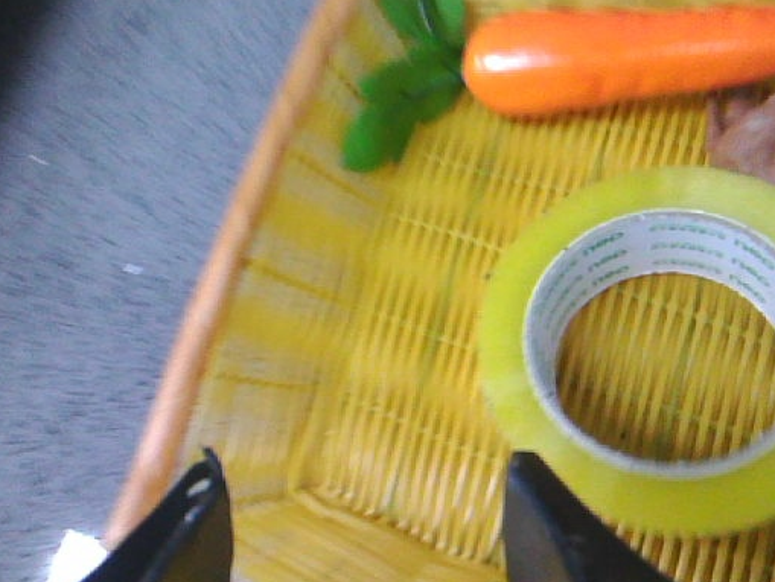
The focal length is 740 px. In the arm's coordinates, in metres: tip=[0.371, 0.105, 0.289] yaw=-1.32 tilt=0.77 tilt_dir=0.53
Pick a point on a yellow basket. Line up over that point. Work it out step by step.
Yellow basket: pixel (322, 369)
Spot straight below the gripper: (479, 557)
Error right in the picture ≈ -0.054 m
Error up in the picture ≈ 0.071 m
Picture right, in the arm's axes = (cos(yaw), sin(yaw)) = (cos(-1.32), sin(-1.32)) = (0.248, -0.969)
Picture up, in the arm's axes = (-sin(yaw), cos(yaw)) = (0.969, 0.248)
Move = error right × picture right + error up × picture up = -0.054 × (0.248, -0.969) + 0.071 × (0.969, 0.248) = (0.055, 0.070) m
Target = tip + move = (0.371, 0.105) + (0.055, 0.070) = (0.426, 0.175) m
Length of the move = √(0.055² + 0.070²) = 0.089 m
Lined up before the move (within 0.02 m)? 0.089 ≥ 0.02, so no
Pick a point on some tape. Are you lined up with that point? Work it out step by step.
Tape: pixel (740, 232)
Spot straight below the gripper: (479, 557)
Error right in the picture ≈ 0.091 m
Error up in the picture ≈ 0.087 m
Picture right, in the arm's axes = (cos(yaw), sin(yaw)) = (cos(-1.32), sin(-1.32)) = (0.248, -0.969)
Picture up, in the arm's axes = (-sin(yaw), cos(yaw)) = (0.969, 0.248)
Move = error right × picture right + error up × picture up = 0.091 × (0.248, -0.969) + 0.087 × (0.969, 0.248) = (0.107, -0.067) m
Target = tip + move = (0.371, 0.105) + (0.107, -0.067) = (0.478, 0.038) m
Length of the move = √(0.107² + (-0.067)²) = 0.126 m
Lined up (within 0.02 m)? 0.126 ≥ 0.02, so no
